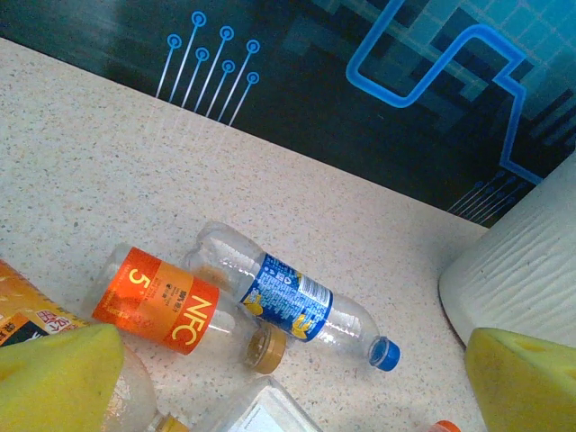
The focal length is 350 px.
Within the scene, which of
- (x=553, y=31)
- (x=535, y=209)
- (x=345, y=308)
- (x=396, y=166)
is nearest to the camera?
(x=345, y=308)

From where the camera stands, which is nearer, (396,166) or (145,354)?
(145,354)

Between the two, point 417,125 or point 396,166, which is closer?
point 417,125

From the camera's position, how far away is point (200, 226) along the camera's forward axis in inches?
15.19

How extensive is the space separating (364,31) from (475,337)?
465mm

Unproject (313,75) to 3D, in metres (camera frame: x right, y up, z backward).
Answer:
(0.036, 0.199, -0.496)

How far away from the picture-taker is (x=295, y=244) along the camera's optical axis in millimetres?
446

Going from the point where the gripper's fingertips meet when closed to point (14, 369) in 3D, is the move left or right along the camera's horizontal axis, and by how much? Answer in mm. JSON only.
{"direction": "left", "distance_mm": 57}

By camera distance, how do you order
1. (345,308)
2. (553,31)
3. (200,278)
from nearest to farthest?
(200,278)
(345,308)
(553,31)

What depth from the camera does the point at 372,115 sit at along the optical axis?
1.822 feet

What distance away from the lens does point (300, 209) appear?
497 mm

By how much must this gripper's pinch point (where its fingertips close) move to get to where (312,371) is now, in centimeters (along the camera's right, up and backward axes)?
(2.3, -11.8, -24.9)

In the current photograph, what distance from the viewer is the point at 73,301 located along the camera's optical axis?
273 millimetres

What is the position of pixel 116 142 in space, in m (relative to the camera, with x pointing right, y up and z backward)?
(-0.197, 0.084, -0.401)

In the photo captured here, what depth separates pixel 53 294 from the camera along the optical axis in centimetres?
26.9

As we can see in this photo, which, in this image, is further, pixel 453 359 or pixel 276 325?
pixel 453 359

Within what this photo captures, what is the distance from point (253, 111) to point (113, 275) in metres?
0.355

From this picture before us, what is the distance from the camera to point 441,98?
54.7 cm

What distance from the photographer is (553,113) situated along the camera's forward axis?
23.34 inches

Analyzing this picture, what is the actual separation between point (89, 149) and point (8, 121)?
0.075 m

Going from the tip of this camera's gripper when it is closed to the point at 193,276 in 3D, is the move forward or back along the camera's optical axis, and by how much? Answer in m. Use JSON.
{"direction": "forward", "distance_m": 0.187}

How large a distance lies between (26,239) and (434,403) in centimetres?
44.1

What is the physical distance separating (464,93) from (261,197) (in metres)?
0.363

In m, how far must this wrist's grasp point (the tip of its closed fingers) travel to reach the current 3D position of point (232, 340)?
0.207

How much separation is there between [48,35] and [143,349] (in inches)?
15.57

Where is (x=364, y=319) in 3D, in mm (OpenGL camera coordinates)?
(77, -103, -348)

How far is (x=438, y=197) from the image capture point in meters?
0.716
